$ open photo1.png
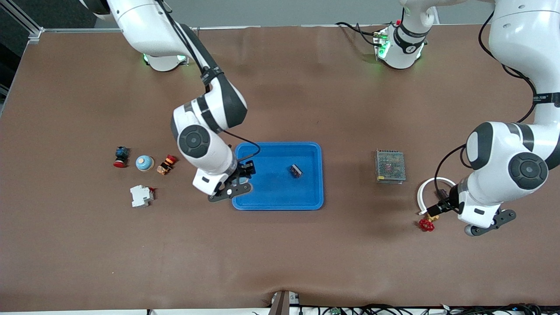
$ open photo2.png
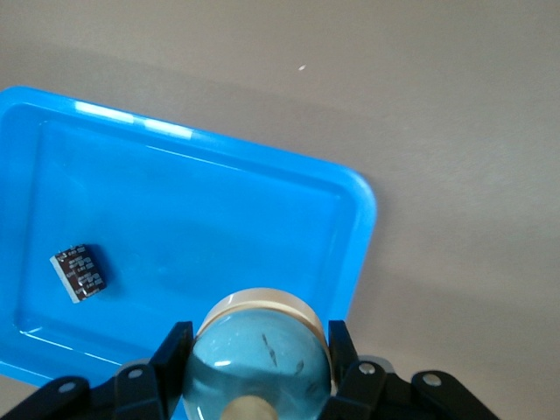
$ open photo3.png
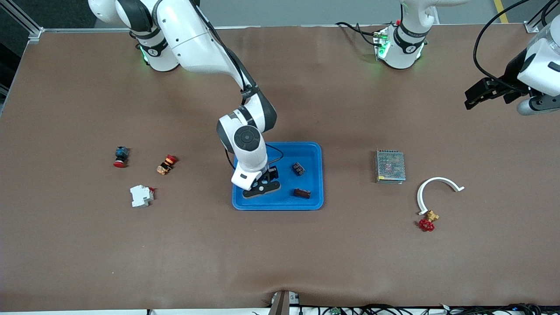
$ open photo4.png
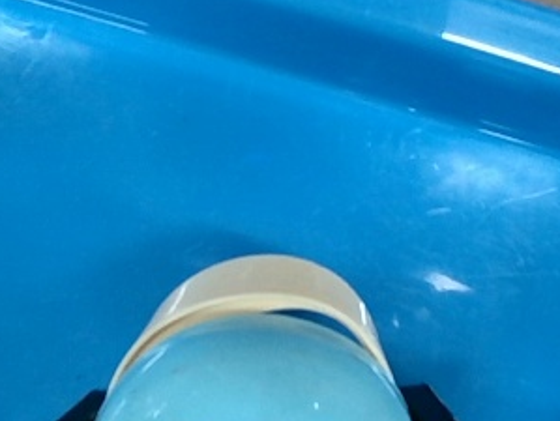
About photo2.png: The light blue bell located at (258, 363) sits 11.6 centimetres from the camera.
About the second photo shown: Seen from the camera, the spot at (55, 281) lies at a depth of 32.8 centimetres.
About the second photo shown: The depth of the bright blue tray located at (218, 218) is 29.8 centimetres.
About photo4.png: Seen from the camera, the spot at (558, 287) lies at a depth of 16.7 centimetres.
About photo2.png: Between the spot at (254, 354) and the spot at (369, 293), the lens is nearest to the spot at (254, 354).
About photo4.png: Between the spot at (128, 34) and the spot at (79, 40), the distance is 1.1 centimetres.
